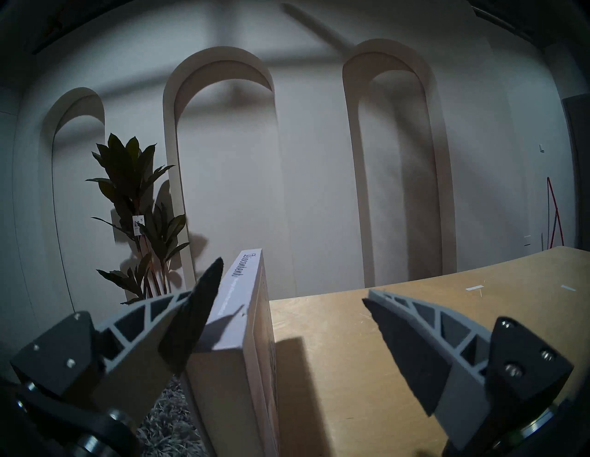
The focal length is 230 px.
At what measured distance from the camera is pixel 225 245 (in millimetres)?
1740

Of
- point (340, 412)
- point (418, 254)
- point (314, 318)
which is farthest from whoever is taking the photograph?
point (418, 254)

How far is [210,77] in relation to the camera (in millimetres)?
1621

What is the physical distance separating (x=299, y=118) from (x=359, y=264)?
1.119 metres

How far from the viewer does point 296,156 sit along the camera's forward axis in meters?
1.534

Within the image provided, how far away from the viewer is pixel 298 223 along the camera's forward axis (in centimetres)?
157.6

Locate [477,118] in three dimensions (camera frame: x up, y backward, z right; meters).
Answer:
(0.912, -1.574, 1.538)

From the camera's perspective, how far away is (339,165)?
61.25 inches

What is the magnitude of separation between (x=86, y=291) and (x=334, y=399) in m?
2.369

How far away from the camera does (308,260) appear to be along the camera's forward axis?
160.5cm

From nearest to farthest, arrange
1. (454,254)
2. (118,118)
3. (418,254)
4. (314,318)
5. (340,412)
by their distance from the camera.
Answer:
(340,412)
(314,318)
(118,118)
(454,254)
(418,254)

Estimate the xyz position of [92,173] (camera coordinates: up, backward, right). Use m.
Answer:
(0.449, -1.600, -1.634)

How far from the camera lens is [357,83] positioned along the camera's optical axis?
5.564 feet

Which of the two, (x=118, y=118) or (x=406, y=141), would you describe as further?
(x=406, y=141)

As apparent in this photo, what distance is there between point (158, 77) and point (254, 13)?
86.2cm

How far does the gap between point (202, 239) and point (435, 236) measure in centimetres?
194.2

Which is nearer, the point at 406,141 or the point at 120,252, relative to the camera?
the point at 120,252

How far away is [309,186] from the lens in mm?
1557

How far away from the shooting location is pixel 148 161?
4.274 feet

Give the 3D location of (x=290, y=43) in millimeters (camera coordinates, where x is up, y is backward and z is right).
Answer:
(1335, -1461, -8)

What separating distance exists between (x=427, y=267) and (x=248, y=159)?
1.742 metres

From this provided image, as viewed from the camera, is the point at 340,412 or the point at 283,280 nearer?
the point at 340,412

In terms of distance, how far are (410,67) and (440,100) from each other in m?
0.425
